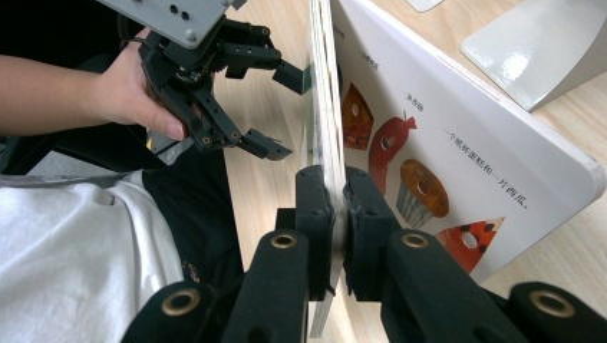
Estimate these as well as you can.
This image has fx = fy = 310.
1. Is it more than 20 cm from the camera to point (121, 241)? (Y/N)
Y
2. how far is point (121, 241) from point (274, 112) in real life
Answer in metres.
0.196 m
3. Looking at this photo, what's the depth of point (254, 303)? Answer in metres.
0.052 m
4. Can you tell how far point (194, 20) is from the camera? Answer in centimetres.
17.8 cm
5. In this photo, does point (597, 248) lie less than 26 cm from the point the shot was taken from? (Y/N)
Y
